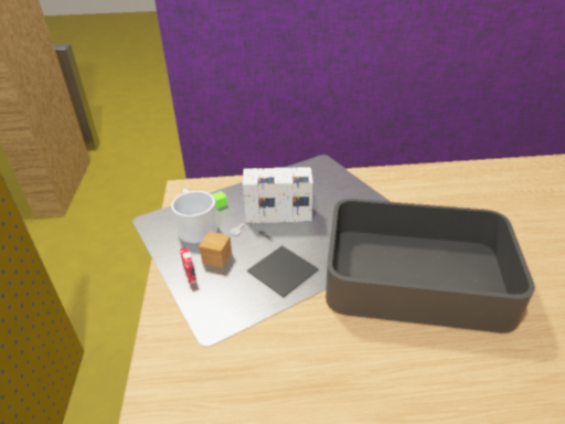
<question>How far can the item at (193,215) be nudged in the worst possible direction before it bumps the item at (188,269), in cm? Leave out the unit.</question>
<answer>5.2</answer>
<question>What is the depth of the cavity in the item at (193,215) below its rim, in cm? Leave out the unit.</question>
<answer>6.1</answer>
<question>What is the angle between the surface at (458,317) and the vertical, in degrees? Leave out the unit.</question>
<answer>0</answer>
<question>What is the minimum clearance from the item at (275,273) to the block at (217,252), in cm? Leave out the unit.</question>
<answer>4.2</answer>
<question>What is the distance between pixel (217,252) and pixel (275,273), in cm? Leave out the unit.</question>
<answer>10.4</answer>
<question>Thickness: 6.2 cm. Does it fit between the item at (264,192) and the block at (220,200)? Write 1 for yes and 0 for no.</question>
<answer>0</answer>
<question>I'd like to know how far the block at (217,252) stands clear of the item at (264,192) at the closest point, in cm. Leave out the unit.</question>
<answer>8.8</answer>
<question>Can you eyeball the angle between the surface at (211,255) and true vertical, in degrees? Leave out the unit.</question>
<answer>0</answer>
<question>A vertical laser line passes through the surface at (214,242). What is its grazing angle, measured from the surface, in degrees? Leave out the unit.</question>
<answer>90</answer>
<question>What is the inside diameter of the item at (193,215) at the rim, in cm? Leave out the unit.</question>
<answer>7.4</answer>
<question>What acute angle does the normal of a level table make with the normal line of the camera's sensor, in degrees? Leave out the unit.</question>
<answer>53</answer>
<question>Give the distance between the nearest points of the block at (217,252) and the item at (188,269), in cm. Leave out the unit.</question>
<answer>1.8</answer>
